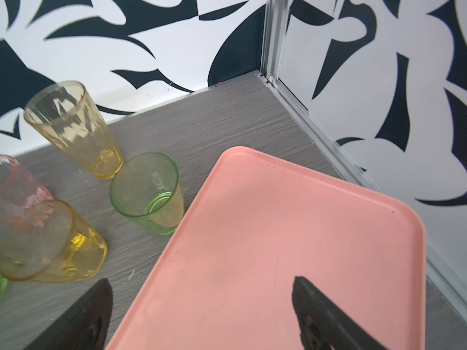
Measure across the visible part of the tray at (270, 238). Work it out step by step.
Actual size ≈ 31.0 cm
Edges: (165, 248), (424, 248)
Apparent size = 424 − 165 = 259 px
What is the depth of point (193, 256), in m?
0.271
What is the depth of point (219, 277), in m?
0.253
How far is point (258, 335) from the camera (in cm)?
21.7
